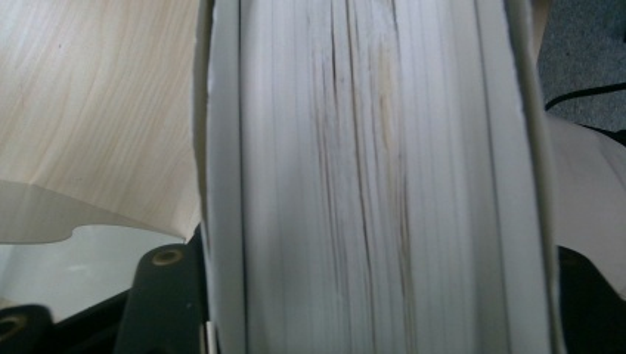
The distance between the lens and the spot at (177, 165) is 25.9 centimetres.
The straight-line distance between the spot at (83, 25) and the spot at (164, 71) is 8.7 centimetres.
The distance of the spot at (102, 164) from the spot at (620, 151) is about 48.5 centimetres.
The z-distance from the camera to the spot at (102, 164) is 25.9 centimetres.
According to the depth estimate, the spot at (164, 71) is 27.2 centimetres from the camera.
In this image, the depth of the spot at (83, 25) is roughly 28.0 centimetres.
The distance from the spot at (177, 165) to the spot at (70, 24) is 16.5 centimetres.
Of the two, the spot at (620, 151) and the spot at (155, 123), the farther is the spot at (620, 151).
